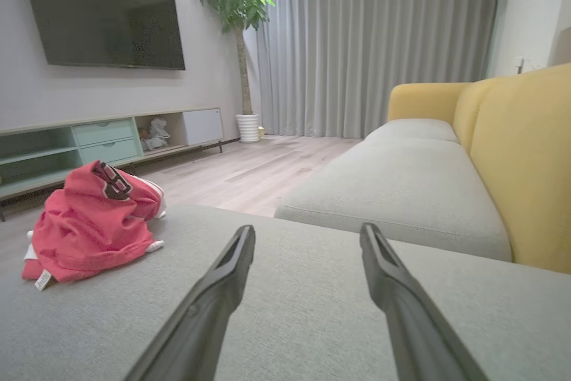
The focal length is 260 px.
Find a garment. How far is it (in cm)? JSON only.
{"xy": [94, 227], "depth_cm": 37.5}
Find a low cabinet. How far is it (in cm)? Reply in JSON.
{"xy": [81, 145], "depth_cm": 176.3}
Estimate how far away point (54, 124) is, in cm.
164.7
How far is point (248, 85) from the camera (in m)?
3.440
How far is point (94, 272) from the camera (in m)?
0.361
